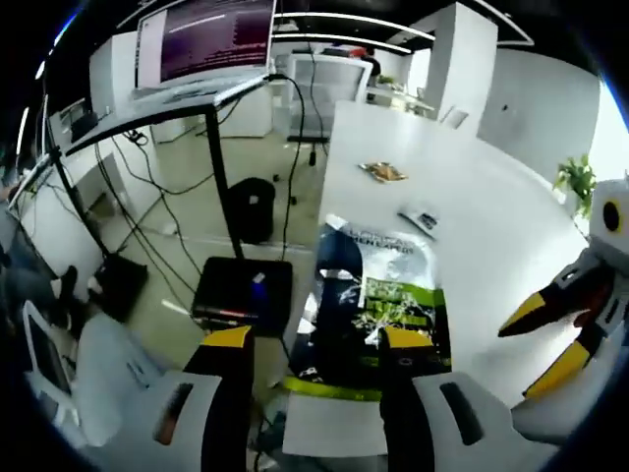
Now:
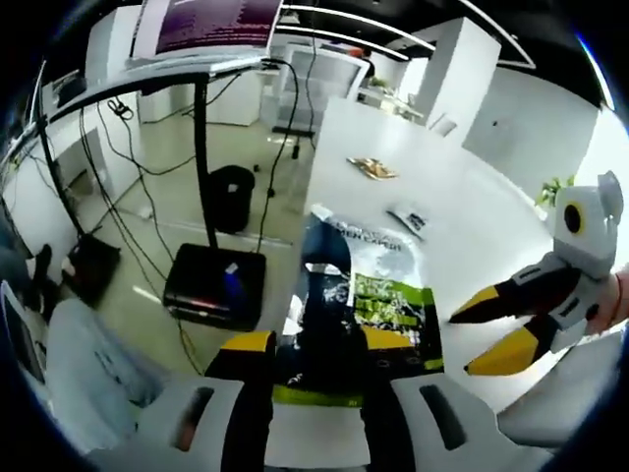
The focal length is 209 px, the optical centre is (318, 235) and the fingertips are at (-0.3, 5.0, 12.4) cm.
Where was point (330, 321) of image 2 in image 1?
[342, 322]
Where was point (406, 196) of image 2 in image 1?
[417, 196]
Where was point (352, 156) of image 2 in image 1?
[363, 162]
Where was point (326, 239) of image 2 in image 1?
[340, 246]
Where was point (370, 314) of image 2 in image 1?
[379, 314]
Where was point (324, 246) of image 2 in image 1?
[338, 253]
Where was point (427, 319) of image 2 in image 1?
[437, 319]
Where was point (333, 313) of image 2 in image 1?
[344, 313]
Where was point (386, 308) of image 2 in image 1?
[396, 308]
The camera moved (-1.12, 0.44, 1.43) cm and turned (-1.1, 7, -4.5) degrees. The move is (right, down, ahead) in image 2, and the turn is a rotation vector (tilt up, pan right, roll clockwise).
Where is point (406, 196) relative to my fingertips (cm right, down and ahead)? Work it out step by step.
Match in image 1: (417, 196)
Lens distortion: too large to triangulate
Depth: about 26.9 cm
Right of the camera: about 12.2 cm
Down from the camera: about -5.5 cm
Offset = (right, down, depth) - fingertips = (12.2, -5.5, 26.9) - (-0.3, 5.0, 12.4) = (12.5, -10.5, 14.5) cm
Between the fingers? no
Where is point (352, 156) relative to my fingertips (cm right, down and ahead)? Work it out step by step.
Match in image 1: (363, 162)
Lens distortion: small
With the camera's turn undone = (363, 162) rotated by (1.1, -7, 4.5) degrees = (343, 162)
Shift in x = 343 - 352 = -9 px, too small to triangulate
Depth: about 31.8 cm
Right of the camera: about 5.4 cm
Down from the camera: about -12.8 cm
Offset = (right, down, depth) - fingertips = (5.4, -12.8, 31.8) - (-0.3, 5.0, 12.4) = (5.7, -17.8, 19.4) cm
Between the fingers? no
